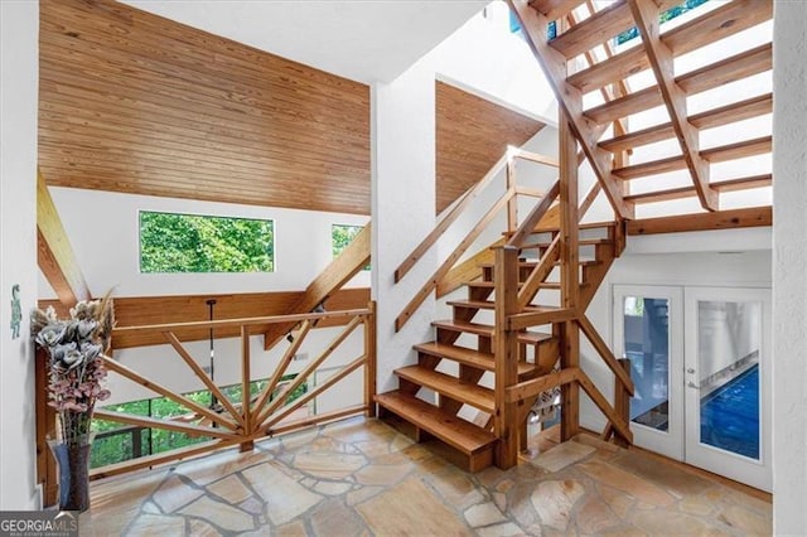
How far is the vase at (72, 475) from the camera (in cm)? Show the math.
Opposite edges: (70, 443), (69, 511)
Actual span ≈ 33.3 cm
Span in pixels = √((70 - 69)² + (511 - 443)²) = 68 px
Focal length ≈ 390 px
Depth = focal length × actual span / span in pixels = 390 × 33.3 / 68 = 191.0 cm
